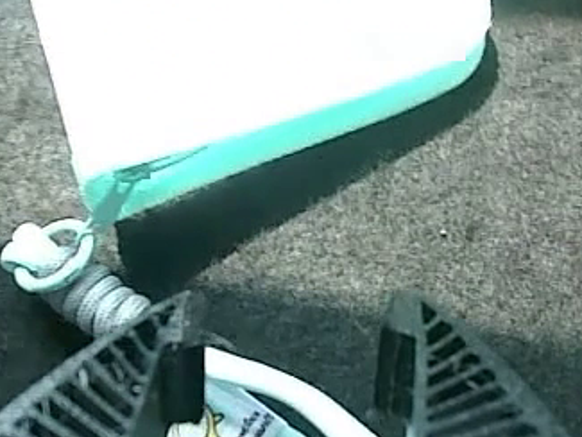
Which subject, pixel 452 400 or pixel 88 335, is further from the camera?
pixel 88 335

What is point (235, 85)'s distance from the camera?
21.8 centimetres

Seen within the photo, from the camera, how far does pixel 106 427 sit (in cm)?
10.2

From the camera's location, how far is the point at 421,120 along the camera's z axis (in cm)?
23.2

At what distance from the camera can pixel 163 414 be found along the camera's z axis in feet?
0.390

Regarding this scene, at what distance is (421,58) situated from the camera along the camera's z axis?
219 millimetres

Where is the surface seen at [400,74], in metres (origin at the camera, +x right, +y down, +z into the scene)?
(0.029, -0.038, 0.218)

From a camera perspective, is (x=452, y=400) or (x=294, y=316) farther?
(x=294, y=316)

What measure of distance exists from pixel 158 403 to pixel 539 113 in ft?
0.500

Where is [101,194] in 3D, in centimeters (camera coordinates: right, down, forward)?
(-5.0, -0.6, 21.1)

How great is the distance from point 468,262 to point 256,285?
55mm

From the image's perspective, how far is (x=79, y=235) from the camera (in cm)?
22.0

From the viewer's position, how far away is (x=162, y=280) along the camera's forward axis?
223 mm

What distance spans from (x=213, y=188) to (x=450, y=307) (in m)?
0.073

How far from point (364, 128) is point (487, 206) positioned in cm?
4.1

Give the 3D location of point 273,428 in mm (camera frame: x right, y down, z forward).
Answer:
(-4, 51, 199)

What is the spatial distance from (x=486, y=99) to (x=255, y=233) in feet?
0.246

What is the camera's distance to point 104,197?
212 mm

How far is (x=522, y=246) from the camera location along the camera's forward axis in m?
0.214

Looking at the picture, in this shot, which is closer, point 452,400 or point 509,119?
point 452,400
